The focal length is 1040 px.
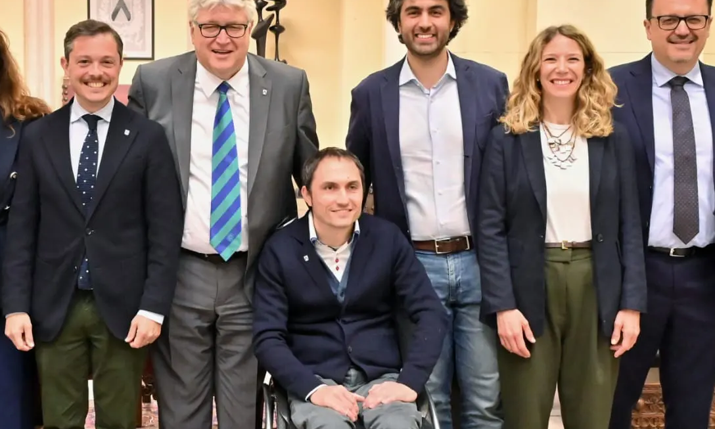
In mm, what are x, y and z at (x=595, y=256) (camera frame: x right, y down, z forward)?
(707, 128, 3167)

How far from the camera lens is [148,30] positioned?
7.96 meters

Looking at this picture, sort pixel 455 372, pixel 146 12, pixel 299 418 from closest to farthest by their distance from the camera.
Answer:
pixel 299 418 → pixel 455 372 → pixel 146 12

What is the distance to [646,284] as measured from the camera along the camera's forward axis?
3335mm

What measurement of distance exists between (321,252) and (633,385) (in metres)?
1.13

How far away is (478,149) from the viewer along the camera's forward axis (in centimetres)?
328

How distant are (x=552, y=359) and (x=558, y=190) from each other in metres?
0.52

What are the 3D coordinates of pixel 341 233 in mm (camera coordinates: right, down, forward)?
(-50, 58, 3130)

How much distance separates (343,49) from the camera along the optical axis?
8.15 metres

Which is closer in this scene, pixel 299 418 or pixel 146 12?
pixel 299 418

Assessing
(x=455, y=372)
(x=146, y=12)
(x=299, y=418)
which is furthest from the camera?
(x=146, y=12)

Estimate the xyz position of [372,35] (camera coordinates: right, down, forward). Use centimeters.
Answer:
(10, -136, 806)

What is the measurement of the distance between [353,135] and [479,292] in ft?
2.17

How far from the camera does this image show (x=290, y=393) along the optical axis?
300cm

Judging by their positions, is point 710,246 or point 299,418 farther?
point 710,246

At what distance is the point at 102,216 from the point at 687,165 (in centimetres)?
181

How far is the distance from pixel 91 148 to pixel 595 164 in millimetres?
1499

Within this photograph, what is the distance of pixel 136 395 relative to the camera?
3.14 metres

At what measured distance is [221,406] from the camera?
3.32 meters

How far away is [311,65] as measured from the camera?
8277mm

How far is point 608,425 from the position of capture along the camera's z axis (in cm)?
331

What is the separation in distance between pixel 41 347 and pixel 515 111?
1600 millimetres
